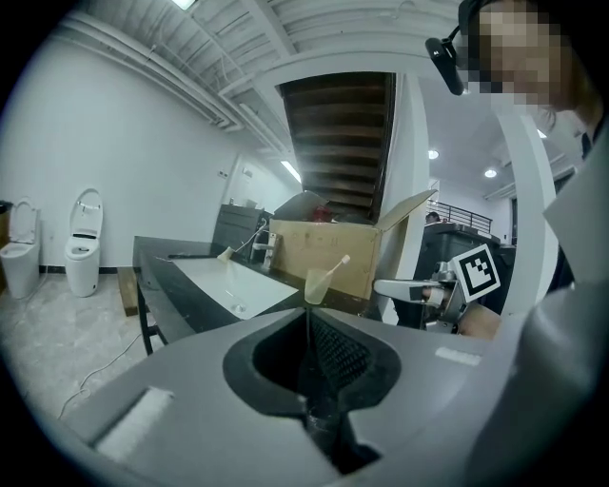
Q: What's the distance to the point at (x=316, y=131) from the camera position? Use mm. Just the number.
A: 1584
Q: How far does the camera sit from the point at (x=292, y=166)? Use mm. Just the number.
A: 2930
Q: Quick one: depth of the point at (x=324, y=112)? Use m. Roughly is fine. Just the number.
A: 1.34
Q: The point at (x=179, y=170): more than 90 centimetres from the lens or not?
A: yes
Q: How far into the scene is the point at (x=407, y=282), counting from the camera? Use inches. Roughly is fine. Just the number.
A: 7
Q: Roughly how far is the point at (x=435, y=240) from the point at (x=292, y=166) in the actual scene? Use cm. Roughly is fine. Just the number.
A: 296
